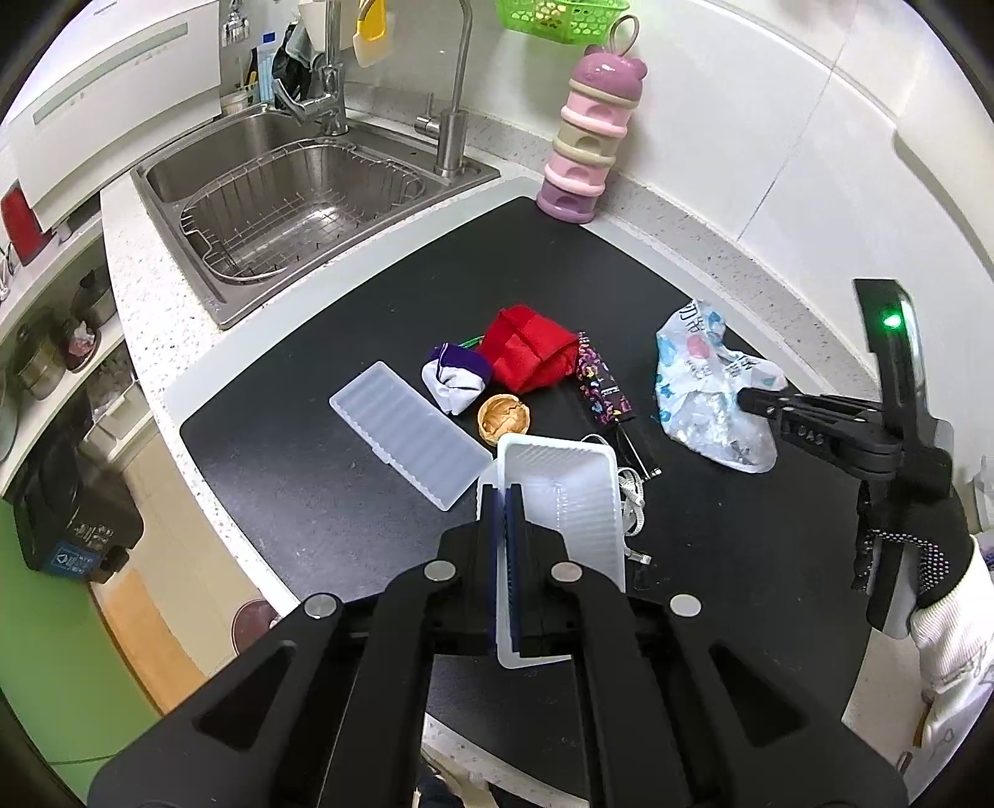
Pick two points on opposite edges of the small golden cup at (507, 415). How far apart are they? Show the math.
Actual span ≈ 3.8 cm
Edge pixels: (477, 428), (528, 407)
Span in the image = √((528 - 477)² + (428 - 407)²) = 55 px
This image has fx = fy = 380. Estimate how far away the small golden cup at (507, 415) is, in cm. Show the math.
Distance from the camera = focal length · actual span / span in the image = 380 · 3.8 / 55 = 26.3 cm
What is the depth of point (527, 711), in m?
0.171
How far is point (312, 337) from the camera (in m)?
0.278
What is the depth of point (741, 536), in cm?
24.9
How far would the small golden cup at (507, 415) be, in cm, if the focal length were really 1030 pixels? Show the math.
Distance from the camera = focal length · actual span / span in the image = 1030 · 3.8 / 55 = 71.2 cm
